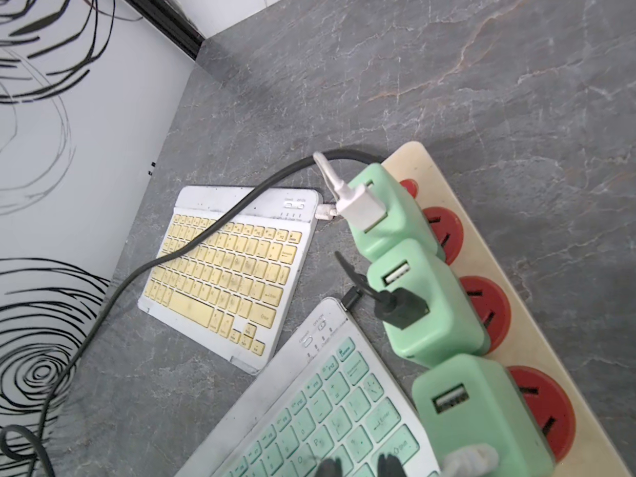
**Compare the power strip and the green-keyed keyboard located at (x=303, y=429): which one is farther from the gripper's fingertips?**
green-keyed keyboard

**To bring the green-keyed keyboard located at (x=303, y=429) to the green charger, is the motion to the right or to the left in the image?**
right

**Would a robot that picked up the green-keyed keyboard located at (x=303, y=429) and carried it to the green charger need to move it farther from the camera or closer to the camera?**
closer

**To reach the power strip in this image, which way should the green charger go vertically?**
up

